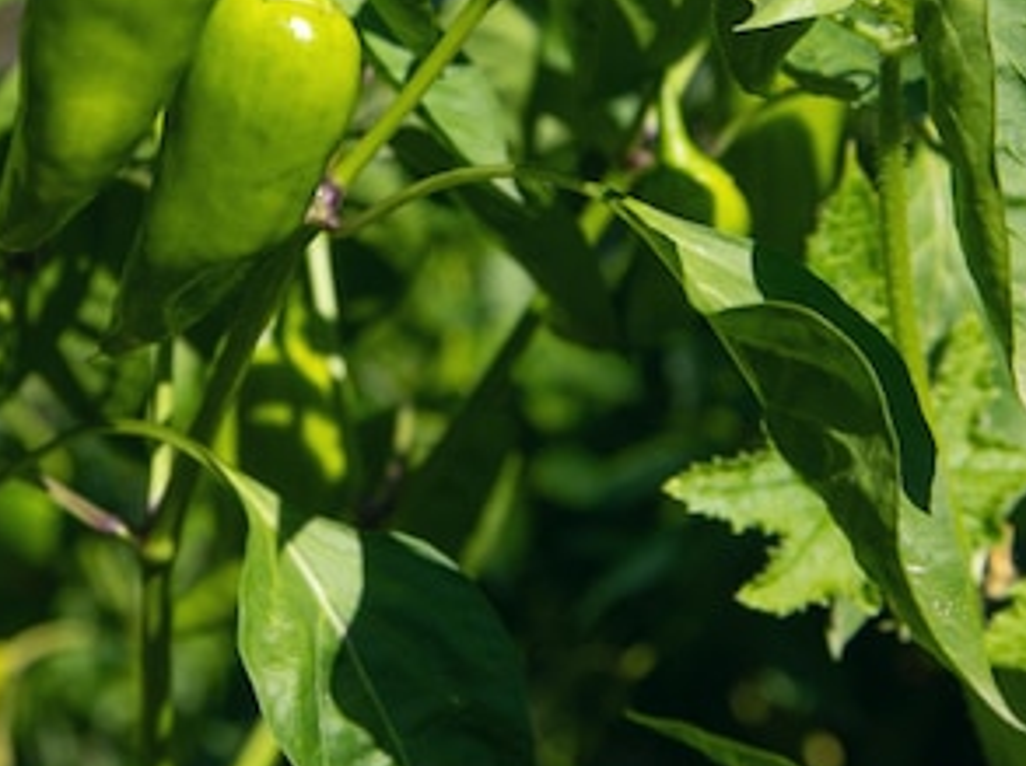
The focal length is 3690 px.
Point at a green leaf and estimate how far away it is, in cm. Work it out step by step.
Location: (842, 428)
Endpoints: (625, 197), (1010, 722)
Size in the image = √((1010 − 625)² + (722 − 197)²) = 651 px
Actual size ≈ 12.4 cm
Depth = focal length × actual size ÷ size in the image = 3690 × 12.4 ÷ 651 = 70.3 cm
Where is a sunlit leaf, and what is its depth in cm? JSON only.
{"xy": [1006, 138], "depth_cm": 72.1}
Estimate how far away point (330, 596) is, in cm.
79.1
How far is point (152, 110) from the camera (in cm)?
72.1
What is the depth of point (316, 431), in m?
0.90
